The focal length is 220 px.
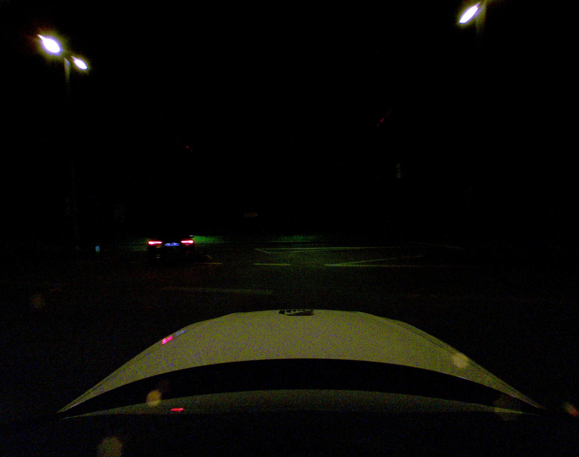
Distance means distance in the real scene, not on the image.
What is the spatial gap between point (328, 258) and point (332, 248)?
494 centimetres

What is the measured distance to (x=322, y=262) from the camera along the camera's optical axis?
31.1 ft

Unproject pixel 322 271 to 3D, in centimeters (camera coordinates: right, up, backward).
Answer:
(101, -151, -745)

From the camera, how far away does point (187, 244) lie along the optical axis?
29.8 feet

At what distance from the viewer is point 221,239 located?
23248mm

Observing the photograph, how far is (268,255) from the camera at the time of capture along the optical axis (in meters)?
12.1

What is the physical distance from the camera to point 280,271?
24.7 feet

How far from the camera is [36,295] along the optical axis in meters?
5.23

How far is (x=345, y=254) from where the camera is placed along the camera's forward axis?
38.7 ft

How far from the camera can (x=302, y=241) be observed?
2225cm

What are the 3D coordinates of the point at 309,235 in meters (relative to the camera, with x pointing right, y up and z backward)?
(1.72, -0.93, -23.22)

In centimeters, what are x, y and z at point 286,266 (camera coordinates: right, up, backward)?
(-26, -151, -853)

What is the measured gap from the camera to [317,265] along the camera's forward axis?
8713mm

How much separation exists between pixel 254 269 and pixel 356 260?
180 inches
